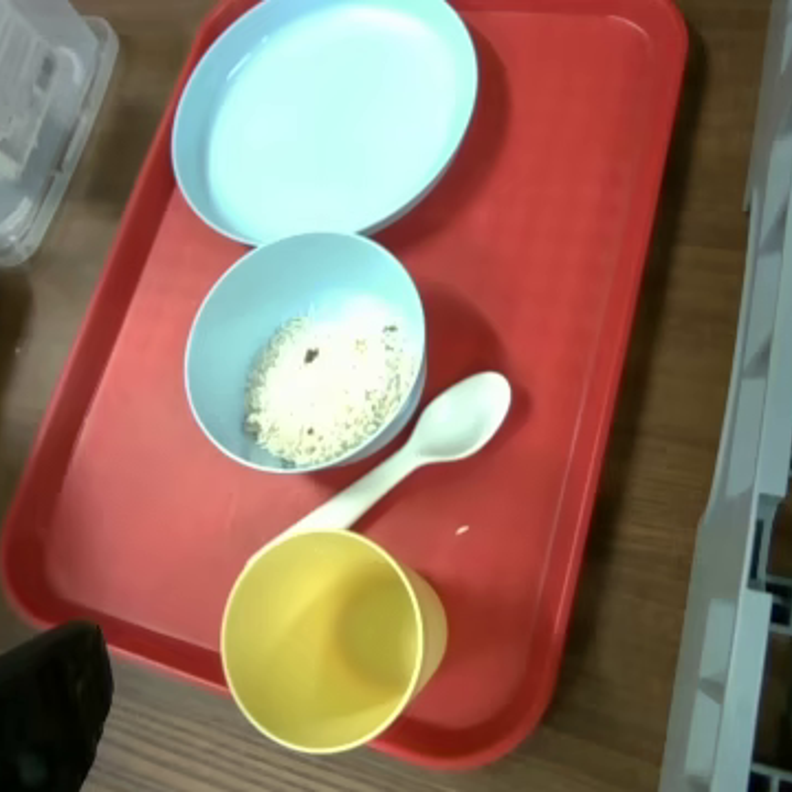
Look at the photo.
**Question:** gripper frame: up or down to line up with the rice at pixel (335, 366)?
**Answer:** down

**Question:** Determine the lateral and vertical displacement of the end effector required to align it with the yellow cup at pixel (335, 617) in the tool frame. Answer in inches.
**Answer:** left by 2.0, down by 6.1

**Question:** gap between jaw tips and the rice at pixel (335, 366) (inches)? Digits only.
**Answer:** 10.8

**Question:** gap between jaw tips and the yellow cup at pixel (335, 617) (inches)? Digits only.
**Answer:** 9.5

